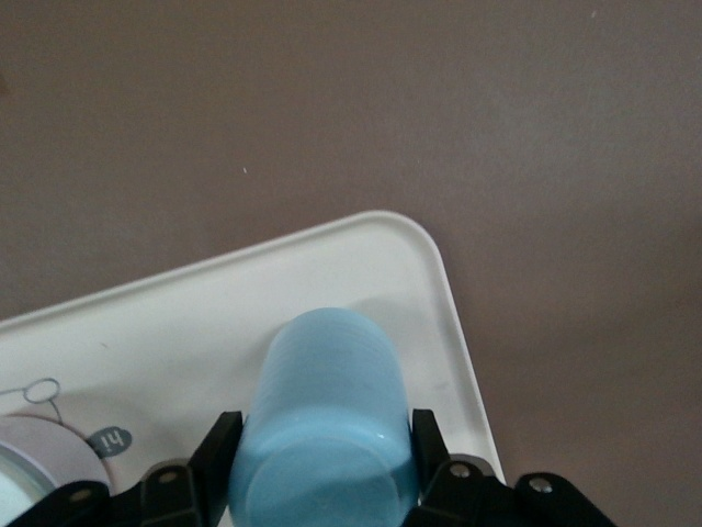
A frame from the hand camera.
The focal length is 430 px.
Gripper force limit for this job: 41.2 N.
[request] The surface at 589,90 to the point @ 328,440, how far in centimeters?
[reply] Around 23.0 cm
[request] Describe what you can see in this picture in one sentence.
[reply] A light blue cylindrical object sits between black gripper fingers over a white tray with rounded corners, which rests on a plain brown surface.
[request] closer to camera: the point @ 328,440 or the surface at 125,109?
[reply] The point @ 328,440
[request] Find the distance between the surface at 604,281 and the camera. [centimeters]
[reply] Around 23.6 cm
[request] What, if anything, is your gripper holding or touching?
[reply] a light blue cylindrical object
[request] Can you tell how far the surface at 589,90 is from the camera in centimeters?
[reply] Around 23.1 cm
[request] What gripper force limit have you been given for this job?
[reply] 41.2 N
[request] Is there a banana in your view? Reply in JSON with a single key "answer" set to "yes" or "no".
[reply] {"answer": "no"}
